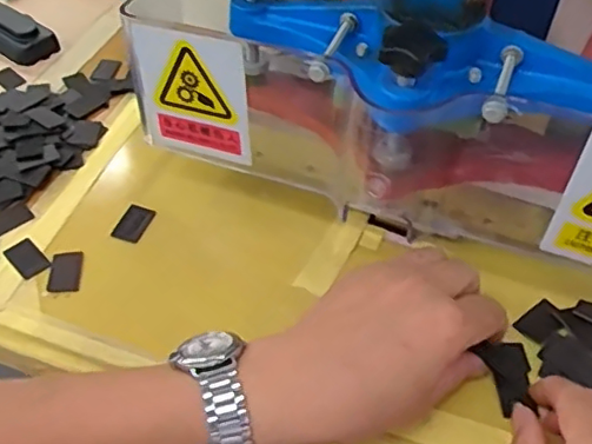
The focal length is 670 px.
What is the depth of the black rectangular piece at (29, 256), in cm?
49.5
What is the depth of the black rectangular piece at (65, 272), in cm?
48.8
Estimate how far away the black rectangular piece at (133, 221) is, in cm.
52.0
